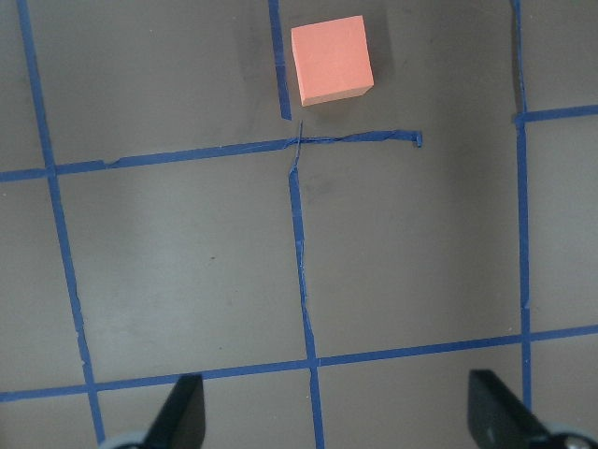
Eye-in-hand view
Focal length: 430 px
(1) distance the point at (531, 362) and the point at (107, 231)
Measure in centimeters. Answer in JSON.
Solution: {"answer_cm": 47.6}
(2) Report the depth value at the point at (403, 158). Measure in centimeters. Answer in JSON.
Solution: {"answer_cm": 44.1}
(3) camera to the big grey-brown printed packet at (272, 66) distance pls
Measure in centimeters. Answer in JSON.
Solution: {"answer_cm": null}
(4) Point to an orange block. Answer in JSON.
Solution: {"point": [332, 61]}
